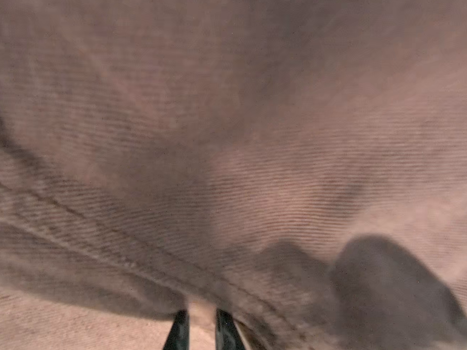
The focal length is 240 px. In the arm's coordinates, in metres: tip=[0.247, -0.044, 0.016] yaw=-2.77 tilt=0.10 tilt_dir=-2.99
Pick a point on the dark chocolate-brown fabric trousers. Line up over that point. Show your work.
Dark chocolate-brown fabric trousers: at (256, 130)
Spot straight below the gripper: (199, 317)
Gap right in the picture ≈ 0.019 m
Gap up in the picture ≈ 0.067 m
Picture right, in the arm's axes = (cos(yaw), sin(yaw)) = (cos(-2.77), sin(-2.77)) = (-0.932, -0.363)
Picture up, in the arm's axes = (-sin(yaw), cos(yaw)) = (0.363, -0.932)
Move = gap right × picture right + gap up × picture up = 0.019 × (-0.932, -0.363) + 0.067 × (0.363, -0.932) = (0.007, -0.069) m
New position = tip + move = (0.247, -0.044) + (0.007, -0.069) = (0.254, -0.113) m
Distance to move = √(0.007² + (-0.069)²) = 0.069 m
Lined up already (within 0.02 m)? 0.069 ≥ 0.02, so no
